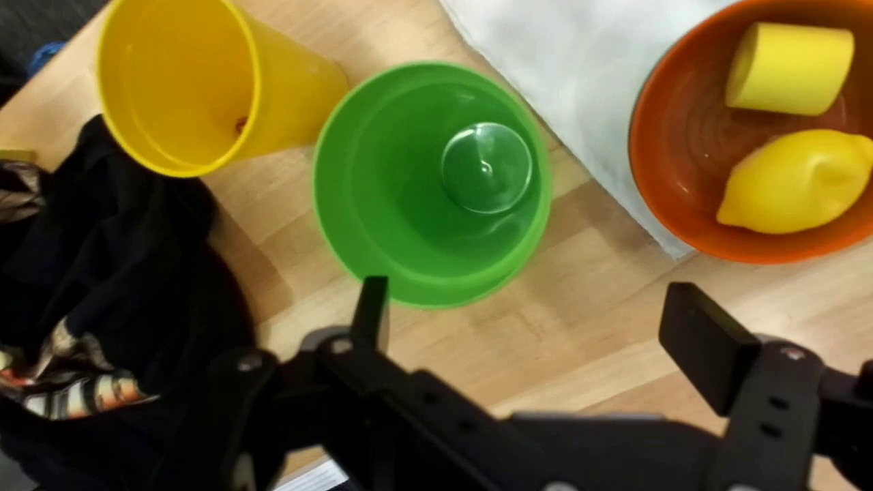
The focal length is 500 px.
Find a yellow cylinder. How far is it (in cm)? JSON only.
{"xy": [792, 68], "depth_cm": 21.1}
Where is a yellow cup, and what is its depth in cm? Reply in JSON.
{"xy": [300, 96], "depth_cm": 25.6}
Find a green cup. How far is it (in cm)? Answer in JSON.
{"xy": [402, 198], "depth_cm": 25.3}
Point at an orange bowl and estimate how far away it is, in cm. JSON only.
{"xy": [682, 170], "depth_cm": 26.6}
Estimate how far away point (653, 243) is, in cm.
30.3
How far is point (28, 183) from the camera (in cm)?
29.1
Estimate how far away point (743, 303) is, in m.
0.296
